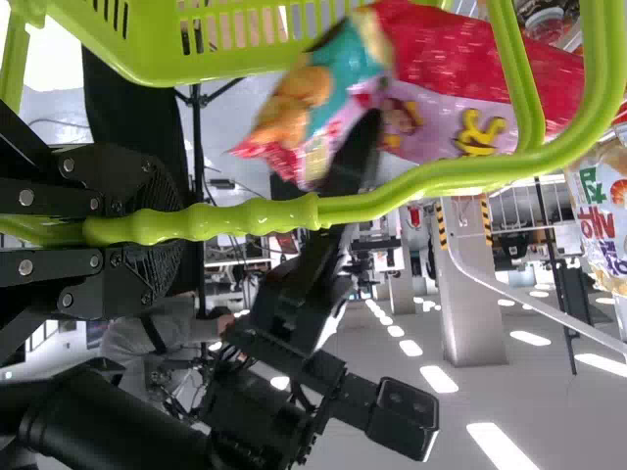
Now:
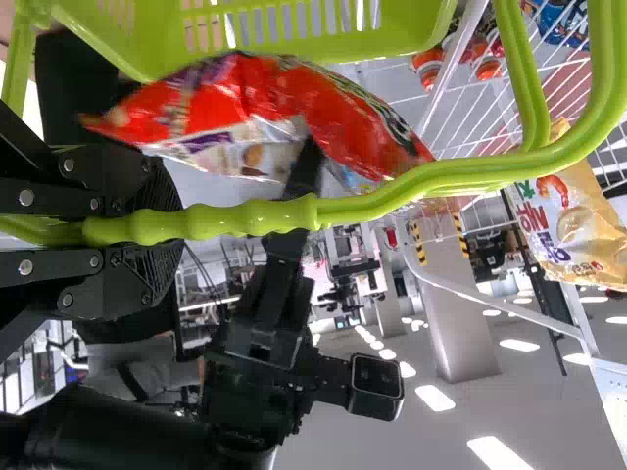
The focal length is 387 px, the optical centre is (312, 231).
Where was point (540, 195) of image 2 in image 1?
[612, 202]
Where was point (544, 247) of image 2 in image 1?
[603, 256]
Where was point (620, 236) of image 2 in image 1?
out of view
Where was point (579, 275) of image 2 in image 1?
out of view
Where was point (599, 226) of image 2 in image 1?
out of view
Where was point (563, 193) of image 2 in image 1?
out of view
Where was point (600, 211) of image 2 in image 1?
out of view
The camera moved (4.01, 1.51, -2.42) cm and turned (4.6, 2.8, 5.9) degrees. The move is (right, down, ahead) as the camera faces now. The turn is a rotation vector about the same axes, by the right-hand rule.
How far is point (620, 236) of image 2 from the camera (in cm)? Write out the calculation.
Same point in image 1: out of view, so can't triangulate
Estimated depth: about 49.4 cm
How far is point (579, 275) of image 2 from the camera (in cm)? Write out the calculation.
Same point in image 1: out of view, so can't triangulate
Estimated depth: about 55.7 cm
